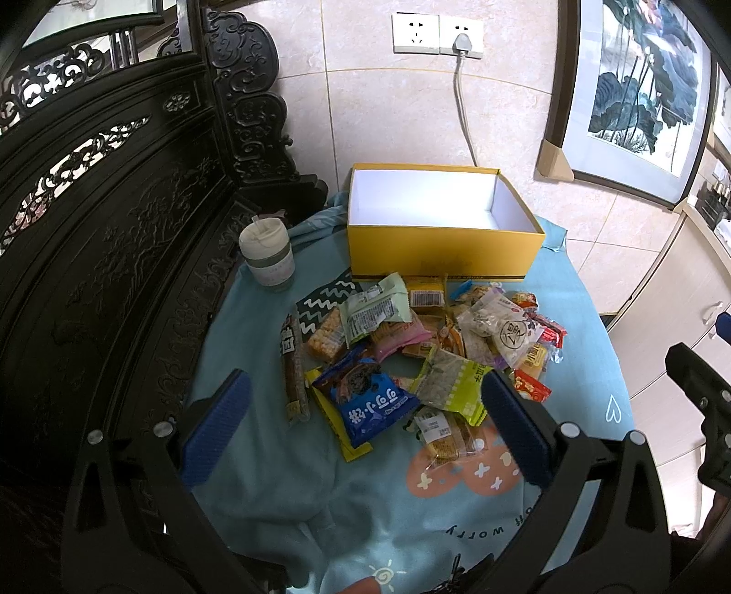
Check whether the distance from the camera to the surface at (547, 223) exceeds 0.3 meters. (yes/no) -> yes
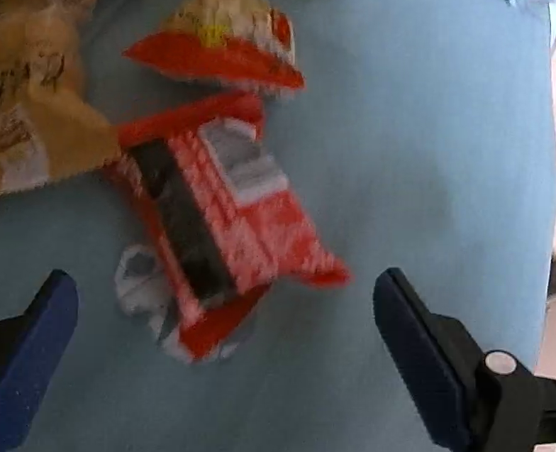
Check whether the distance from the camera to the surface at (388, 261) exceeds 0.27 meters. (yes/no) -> no
